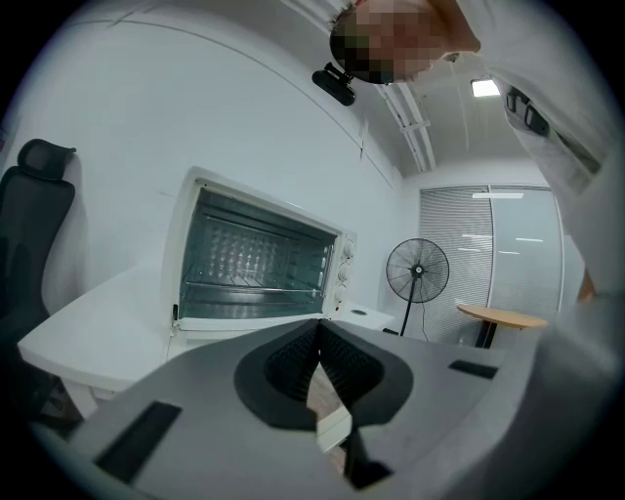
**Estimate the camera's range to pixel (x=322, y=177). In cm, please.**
About 97.9 centimeters

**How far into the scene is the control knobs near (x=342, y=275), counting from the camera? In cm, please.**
About 38.4 centimeters

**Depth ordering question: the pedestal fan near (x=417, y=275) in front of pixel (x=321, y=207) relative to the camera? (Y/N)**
N

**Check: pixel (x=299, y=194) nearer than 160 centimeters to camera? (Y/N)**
Y

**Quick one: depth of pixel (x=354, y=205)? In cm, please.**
About 124.1 centimeters

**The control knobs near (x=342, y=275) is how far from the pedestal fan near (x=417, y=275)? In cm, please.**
About 159.0 centimeters

